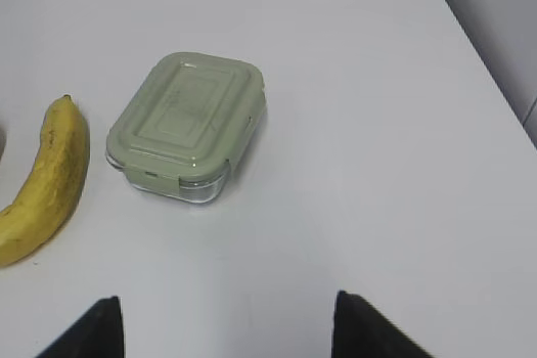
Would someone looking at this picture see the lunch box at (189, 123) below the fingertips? no
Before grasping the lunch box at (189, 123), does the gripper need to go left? yes
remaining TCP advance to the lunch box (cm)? 29.7 centimetres
